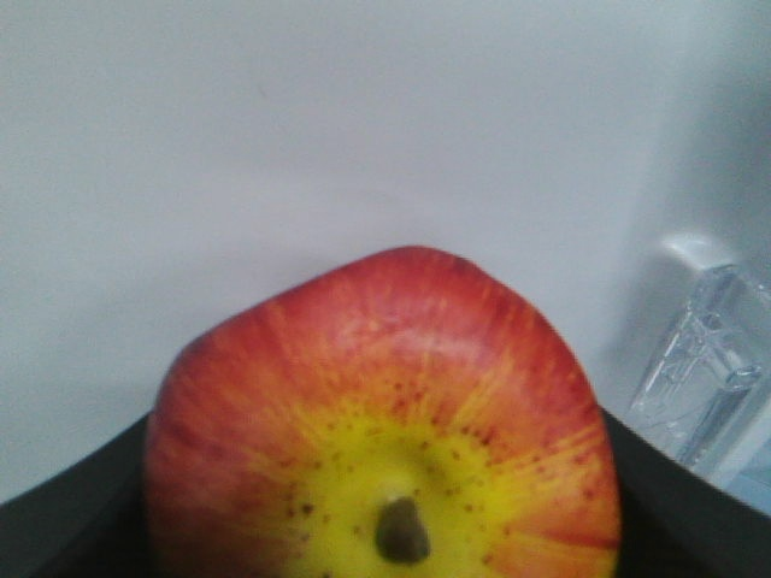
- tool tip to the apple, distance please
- about 4.4 cm
